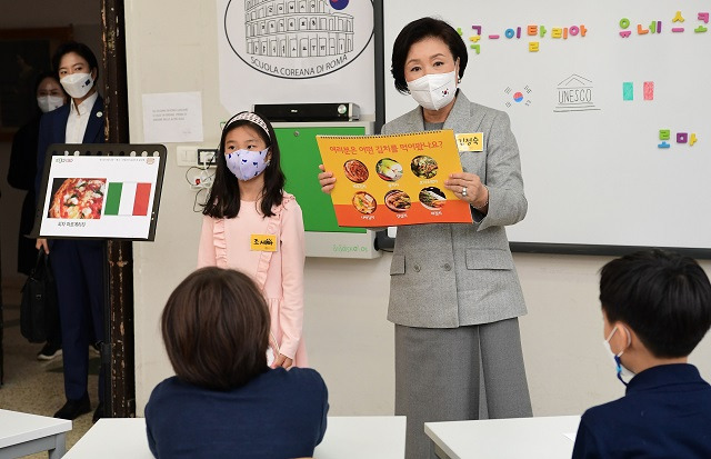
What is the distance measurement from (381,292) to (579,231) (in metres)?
0.93

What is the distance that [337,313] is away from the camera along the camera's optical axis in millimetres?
4109

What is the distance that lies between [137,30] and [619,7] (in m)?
2.24

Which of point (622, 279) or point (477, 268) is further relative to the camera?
point (477, 268)

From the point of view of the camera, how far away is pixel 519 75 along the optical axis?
3.67 metres

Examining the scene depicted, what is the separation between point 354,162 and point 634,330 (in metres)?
1.20

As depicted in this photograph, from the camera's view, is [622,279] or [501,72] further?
[501,72]

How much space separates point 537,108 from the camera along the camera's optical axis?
3.66 meters

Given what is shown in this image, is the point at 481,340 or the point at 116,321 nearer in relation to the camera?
the point at 481,340

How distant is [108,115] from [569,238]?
7.45ft

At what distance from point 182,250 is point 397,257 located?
5.93 ft

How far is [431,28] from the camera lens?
270 centimetres

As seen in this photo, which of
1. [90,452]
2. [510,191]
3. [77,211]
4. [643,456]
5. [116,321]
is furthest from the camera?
[116,321]

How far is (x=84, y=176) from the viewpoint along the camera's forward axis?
3432 millimetres

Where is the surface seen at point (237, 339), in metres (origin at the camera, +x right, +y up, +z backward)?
(-0.22, -0.21, -1.66)

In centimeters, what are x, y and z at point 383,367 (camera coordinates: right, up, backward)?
(13, -64, -407)

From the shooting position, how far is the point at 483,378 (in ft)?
9.04

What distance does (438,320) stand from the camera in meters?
2.66

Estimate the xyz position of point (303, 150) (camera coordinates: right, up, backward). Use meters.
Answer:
(-0.23, 0.35, -3.95)

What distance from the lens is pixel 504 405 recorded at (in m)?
2.70

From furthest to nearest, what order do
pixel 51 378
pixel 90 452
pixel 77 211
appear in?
1. pixel 51 378
2. pixel 77 211
3. pixel 90 452

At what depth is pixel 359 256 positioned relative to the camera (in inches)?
156

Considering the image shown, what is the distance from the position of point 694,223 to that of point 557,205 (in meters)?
0.54
